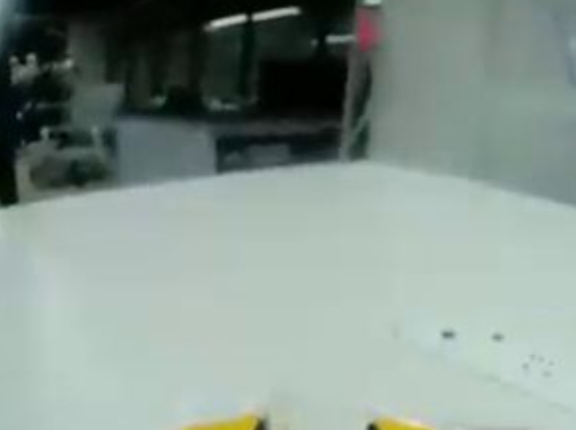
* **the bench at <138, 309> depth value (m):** 0.286
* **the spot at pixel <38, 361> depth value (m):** 0.212
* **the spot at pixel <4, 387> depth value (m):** 0.183
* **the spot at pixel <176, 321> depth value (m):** 0.275
